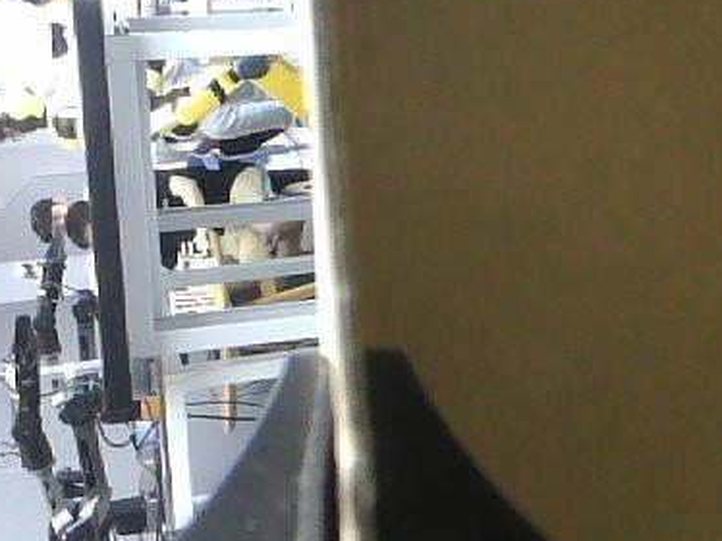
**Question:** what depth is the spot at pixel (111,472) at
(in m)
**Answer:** 2.052 metres.

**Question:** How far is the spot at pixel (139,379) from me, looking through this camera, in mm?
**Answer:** Looks like 1799 millimetres.

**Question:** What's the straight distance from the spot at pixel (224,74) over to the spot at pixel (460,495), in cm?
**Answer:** approx 342.7 centimetres

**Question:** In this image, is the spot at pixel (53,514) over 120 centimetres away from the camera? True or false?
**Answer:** True

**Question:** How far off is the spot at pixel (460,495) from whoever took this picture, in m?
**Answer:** The depth is 0.086 metres.

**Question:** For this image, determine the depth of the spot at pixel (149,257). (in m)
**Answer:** Roughly 1.712 metres from the viewpoint.

